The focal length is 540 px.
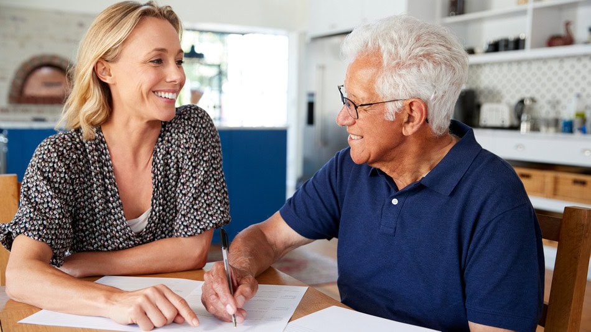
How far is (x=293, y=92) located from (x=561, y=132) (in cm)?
440

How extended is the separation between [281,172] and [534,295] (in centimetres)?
370

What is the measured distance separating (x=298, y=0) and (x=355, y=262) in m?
6.86

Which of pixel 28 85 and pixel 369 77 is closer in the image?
pixel 369 77

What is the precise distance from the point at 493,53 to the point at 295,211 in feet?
12.2

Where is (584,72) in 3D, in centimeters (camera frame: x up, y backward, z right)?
(74, -430, 229)

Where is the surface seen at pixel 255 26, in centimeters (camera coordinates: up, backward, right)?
(194, -753, -55)

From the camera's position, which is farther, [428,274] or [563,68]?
[563,68]

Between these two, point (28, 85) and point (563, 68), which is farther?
point (28, 85)

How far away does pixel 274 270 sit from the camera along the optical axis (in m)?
1.43

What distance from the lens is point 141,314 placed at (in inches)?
39.9

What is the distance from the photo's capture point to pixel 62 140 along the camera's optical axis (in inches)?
56.8

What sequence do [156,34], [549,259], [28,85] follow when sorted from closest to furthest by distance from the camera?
[156,34]
[549,259]
[28,85]

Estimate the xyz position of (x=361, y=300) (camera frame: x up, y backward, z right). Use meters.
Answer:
(-0.35, -1.40, 0.17)

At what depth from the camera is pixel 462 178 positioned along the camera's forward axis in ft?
4.02

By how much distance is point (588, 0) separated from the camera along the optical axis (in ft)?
13.5

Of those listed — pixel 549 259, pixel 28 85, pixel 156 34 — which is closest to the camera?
pixel 156 34

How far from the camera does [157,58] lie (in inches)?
60.8

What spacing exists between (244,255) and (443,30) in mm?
729

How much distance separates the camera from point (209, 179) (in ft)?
5.25

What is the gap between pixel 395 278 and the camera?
51.7 inches

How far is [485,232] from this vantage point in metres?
1.13

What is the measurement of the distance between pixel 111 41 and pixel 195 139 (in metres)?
0.36
